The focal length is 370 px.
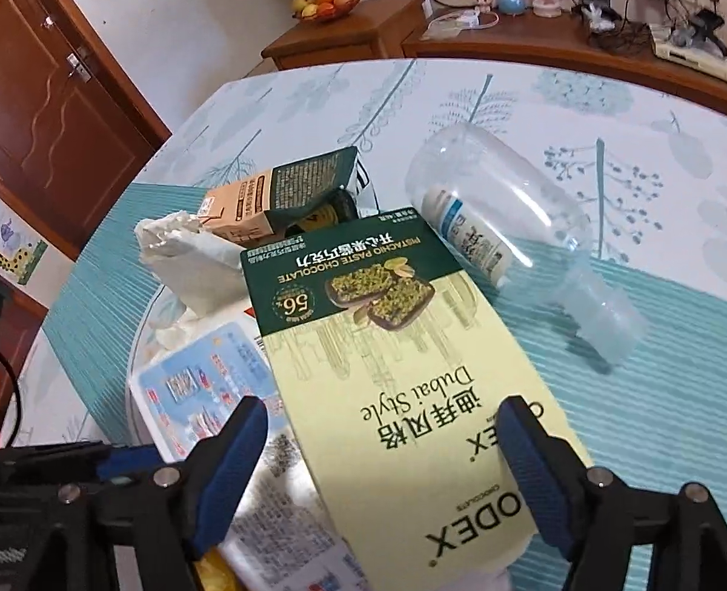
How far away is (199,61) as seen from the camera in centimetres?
183.2

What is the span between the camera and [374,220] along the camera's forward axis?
0.179m

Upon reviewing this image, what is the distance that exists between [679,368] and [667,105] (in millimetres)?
240

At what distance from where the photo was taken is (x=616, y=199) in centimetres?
18.3

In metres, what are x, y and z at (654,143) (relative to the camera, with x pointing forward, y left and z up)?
(0.193, -0.211, 0.114)

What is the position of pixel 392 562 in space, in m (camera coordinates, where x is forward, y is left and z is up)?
(0.094, -0.008, -0.084)

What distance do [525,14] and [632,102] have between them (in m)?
1.183

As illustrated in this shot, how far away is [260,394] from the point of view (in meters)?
0.154

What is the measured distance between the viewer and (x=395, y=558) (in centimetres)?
9.5

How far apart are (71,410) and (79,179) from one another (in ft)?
6.636

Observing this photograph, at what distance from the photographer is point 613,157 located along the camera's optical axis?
0.651 feet

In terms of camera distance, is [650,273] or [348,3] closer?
[650,273]

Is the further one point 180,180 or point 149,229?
point 180,180

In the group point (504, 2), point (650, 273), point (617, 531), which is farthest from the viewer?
point (504, 2)

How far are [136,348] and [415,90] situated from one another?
324 mm

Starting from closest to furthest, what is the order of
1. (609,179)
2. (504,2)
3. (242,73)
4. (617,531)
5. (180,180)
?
1. (617,531)
2. (609,179)
3. (180,180)
4. (504,2)
5. (242,73)

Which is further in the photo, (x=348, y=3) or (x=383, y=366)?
(x=348, y=3)

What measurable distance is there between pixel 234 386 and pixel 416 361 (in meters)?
0.081

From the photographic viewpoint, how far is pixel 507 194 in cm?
14.4

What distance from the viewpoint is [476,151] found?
0.152m

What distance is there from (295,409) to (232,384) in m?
0.048

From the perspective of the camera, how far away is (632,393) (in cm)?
13.3

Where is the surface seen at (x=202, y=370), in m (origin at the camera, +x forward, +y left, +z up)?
(0.158, 0.075, -0.034)
